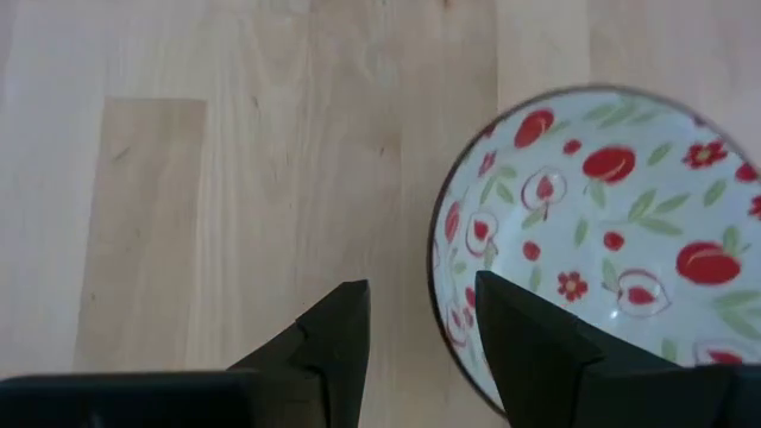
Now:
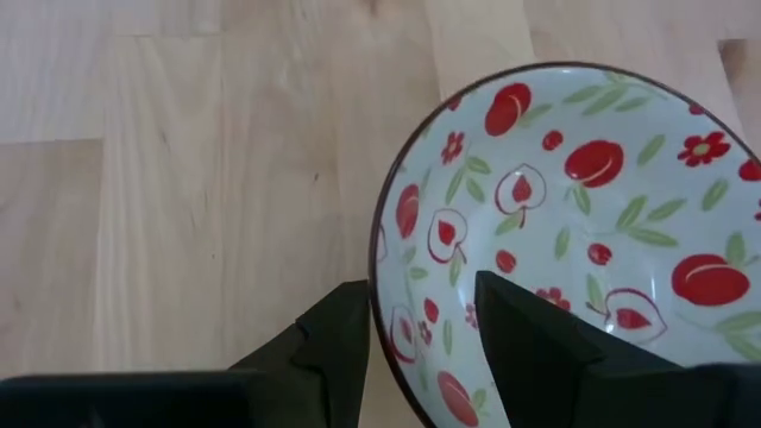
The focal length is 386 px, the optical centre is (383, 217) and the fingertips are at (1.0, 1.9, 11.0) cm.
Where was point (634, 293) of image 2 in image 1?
[643, 273]
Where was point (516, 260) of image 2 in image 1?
[540, 249]
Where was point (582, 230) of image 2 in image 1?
[598, 220]
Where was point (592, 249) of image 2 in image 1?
[607, 236]
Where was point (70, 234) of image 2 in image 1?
[177, 180]
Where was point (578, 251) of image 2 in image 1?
[595, 239]
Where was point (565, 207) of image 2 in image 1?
[583, 201]
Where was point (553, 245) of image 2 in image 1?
[573, 234]
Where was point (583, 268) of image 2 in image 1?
[599, 253]
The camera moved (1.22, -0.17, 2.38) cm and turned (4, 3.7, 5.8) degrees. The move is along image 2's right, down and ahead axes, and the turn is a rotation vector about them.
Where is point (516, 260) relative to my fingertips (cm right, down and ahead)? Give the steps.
Same point in image 1: (540, 249)
Lens distortion: small
With the camera's turn undone = (540, 249) rotated by (-4, -3.7, -5.8) degrees = (516, 261)
Shift in y = 261 - 260 = 1 px, too small to triangulate
Estimated depth ~ 13.3 cm
Right of the camera = (x - centre x) * depth / focal length = (516 - 383) * 13.3 / 386 = 4.6 cm
Down from the camera = (y - centre y) * depth / focal length = (260 - 217) * 13.3 / 386 = 1.5 cm
From the fingertips = (right, down, depth) - fingertips = (4.6, 1.5, 13.3) - (1.0, 1.9, 11.0) = (3.6, -0.4, 2.3) cm
Between the fingers? no
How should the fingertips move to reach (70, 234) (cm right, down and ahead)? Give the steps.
Same point in image 1: (177, 180)
Lens distortion: small
With the camera's turn undone = (177, 180) rotated by (-4, -3.7, -5.8) degrees = (143, 229)
Shift in x = 143 - 70 = 73 px
Pixels from centre = 143 - 383 = -240 px
Depth = (focal length * move right - pixels from centre * move ahead) / shift = (386 * 1.22 - (-240) * 2.38) / 73 = (470.92 - (-571.2)) / 73 = 1042.12 / 73 = 14.3 cm
Right of the camera ~ -11.8 cm
Down from the camera ~ 0.6 cm
From the fingertips = (right, down, depth) - fingertips = (-11.8, 0.6, 14.3) - (1.0, 1.9, 11.0) = (-12.8, -1.3, 3.3) cm
Between the fingers? no
